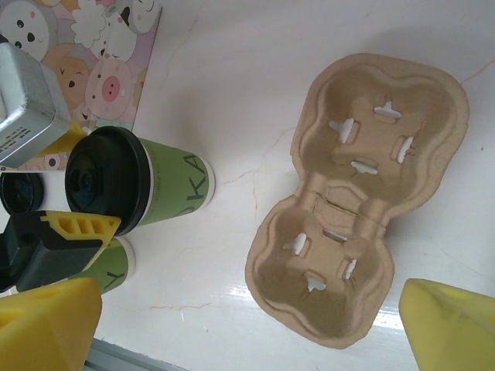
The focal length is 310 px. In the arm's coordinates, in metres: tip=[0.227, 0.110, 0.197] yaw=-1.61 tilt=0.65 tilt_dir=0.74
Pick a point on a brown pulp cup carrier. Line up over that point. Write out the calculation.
Brown pulp cup carrier: pixel (370, 160)
Going straight down, the gripper lands at: (342, 229)
Gap right in the image ≈ 0.014 m
Gap up in the image ≈ 0.053 m
Image right, in the arm's axes = (cos(yaw), sin(yaw)) = (cos(-1.61), sin(-1.61)) = (-0.039, -0.999)
Image up, in the arm's axes = (-sin(yaw), cos(yaw)) = (0.999, -0.039)
Move = gap right * image right + gap up * image up = 0.014 * (-0.039, -0.999) + 0.053 * (0.999, -0.039) = (0.052, -0.016) m
New position = tip + move = (0.227, 0.110) + (0.052, -0.016) = (0.279, 0.094) m
Length of the move = sqrt(0.052^2 + (-0.016)^2) = 0.054 m
Lined up before moving (within 0.02 m)? 0.054 >= 0.02, so no
